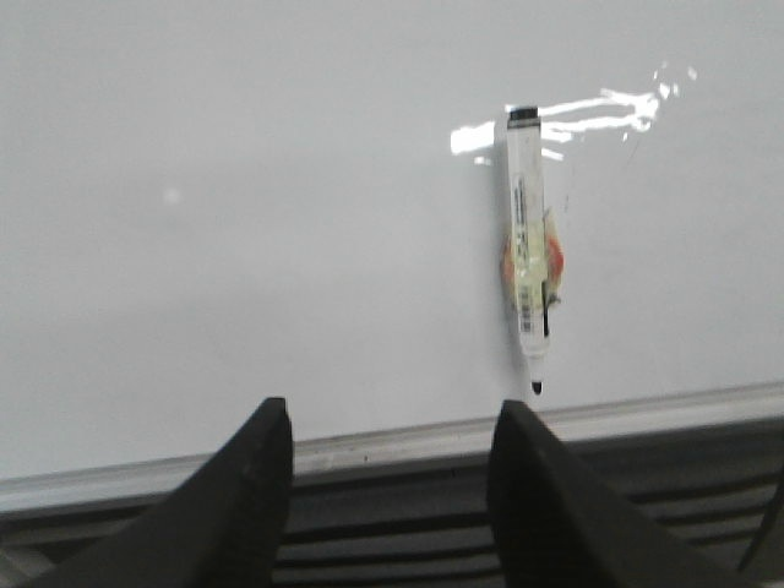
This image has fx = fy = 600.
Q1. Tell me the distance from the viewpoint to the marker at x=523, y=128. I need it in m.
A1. 0.272 meters

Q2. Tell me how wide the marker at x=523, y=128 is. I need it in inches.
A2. 0.6 inches

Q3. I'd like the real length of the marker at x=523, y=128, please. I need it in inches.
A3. 5.5 inches

